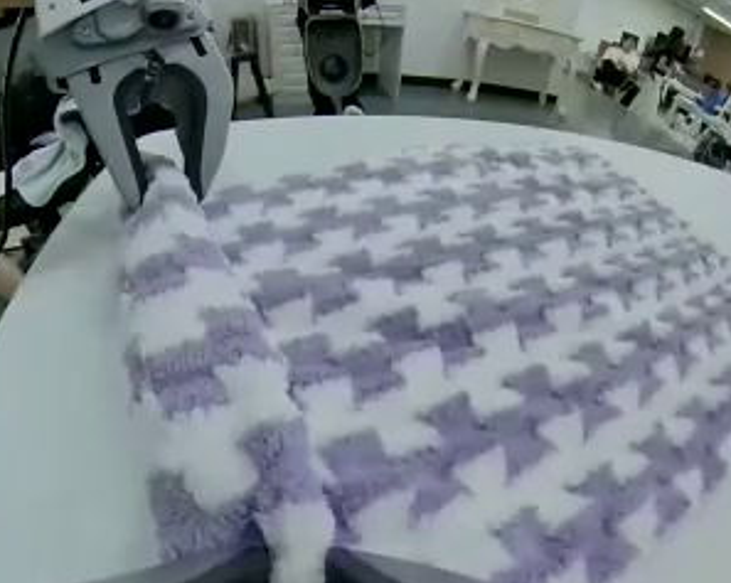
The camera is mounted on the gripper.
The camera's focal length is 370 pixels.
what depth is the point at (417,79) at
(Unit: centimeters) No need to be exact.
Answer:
about 347 centimeters
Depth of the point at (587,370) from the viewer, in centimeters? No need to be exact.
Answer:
about 19 centimeters
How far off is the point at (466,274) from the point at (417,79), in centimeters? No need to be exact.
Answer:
about 384 centimeters
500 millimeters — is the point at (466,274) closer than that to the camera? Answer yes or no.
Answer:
yes
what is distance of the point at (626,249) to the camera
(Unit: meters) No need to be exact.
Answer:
about 0.28 meters
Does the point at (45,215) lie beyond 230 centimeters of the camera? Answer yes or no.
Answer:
no
